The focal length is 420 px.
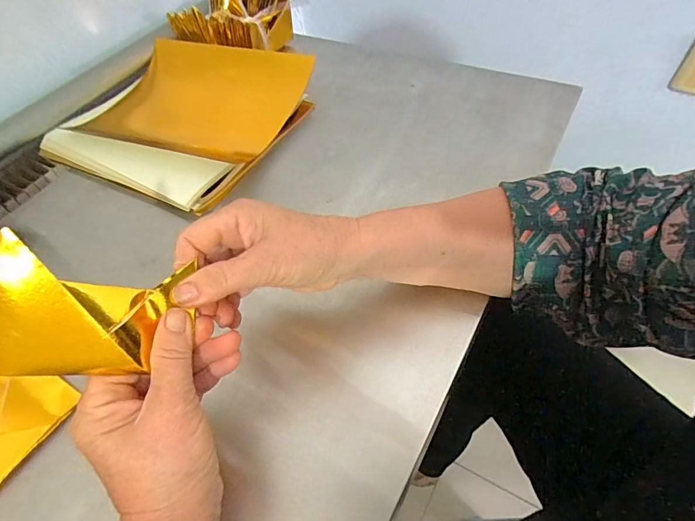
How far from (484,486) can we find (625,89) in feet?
2.712

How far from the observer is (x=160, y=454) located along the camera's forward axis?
0.214 metres

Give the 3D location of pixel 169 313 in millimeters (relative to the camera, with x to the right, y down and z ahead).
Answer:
(-107, 32, 256)

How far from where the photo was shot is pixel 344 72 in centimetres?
56.8

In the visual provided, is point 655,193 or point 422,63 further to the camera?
point 422,63

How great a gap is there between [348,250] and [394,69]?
36.7 centimetres

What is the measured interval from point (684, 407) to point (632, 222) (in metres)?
0.298

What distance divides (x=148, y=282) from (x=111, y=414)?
0.189 m

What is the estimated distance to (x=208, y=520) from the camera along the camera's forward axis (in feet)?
0.718

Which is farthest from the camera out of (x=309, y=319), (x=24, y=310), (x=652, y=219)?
(x=309, y=319)

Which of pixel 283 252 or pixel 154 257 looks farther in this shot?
pixel 154 257

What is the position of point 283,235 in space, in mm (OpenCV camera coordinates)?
(-41, -16, 270)

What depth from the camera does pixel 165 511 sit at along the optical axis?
20.8 cm

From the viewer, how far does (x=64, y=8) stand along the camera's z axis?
1.764 ft

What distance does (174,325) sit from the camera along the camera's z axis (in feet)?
0.833

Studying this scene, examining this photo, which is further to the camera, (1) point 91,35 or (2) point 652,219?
(1) point 91,35

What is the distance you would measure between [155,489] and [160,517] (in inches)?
0.51

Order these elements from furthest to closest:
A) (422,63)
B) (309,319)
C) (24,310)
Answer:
(422,63), (309,319), (24,310)

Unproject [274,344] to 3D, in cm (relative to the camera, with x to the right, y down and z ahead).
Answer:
(-6.7, 7.8, 39.0)

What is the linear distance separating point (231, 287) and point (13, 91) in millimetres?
458

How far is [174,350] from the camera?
0.808ft

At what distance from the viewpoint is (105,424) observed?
0.727ft

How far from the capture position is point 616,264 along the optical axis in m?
0.294
